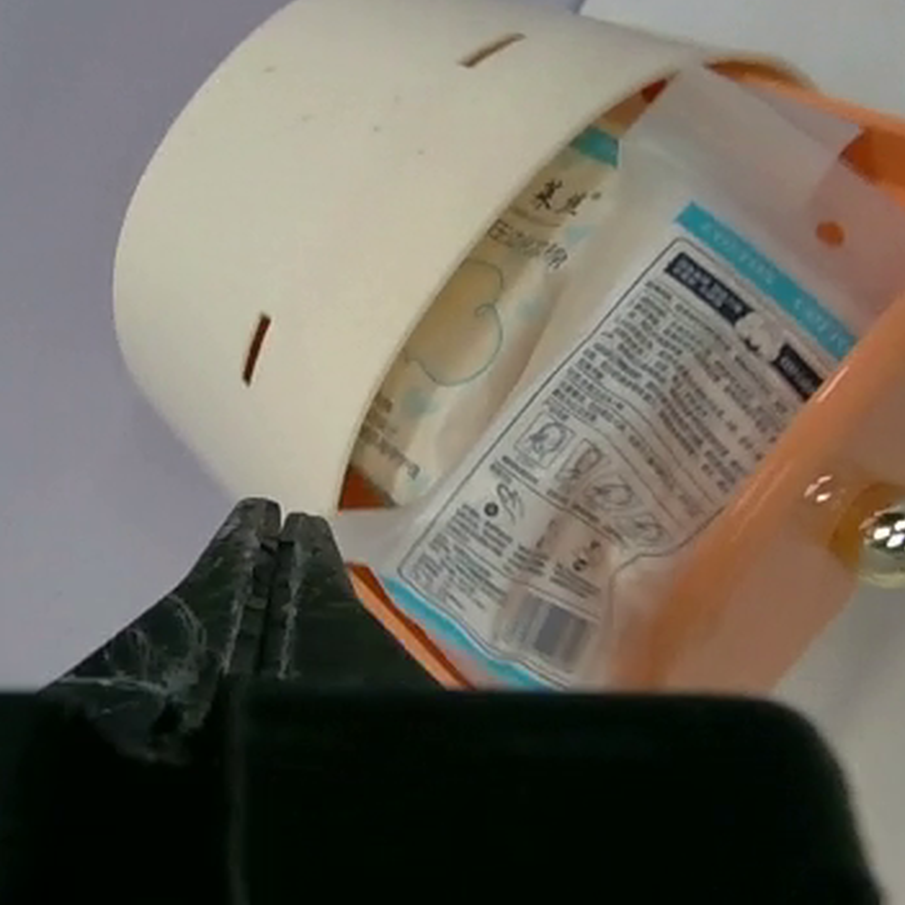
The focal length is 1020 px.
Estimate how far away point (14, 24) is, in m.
0.394
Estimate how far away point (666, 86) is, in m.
0.270
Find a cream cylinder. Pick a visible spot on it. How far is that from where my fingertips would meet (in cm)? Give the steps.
Where the fingertips would meet: pixel (281, 535), depth ~ 14.9 cm
Cream cylinder: pixel (341, 161), depth ~ 30.4 cm
Forward = object depth - fingertip depth = 30.4 - 14.9 = 15.5 cm
Right of the fingertips ~ 1.2 cm
Down from the fingertips ~ -9.5 cm
Distance = sqrt(forward**2 + right**2 + down**2) = sqrt(15.5**2 + 1.2**2 + (-9.5)**2) = 18.2 cm
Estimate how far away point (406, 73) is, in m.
0.311
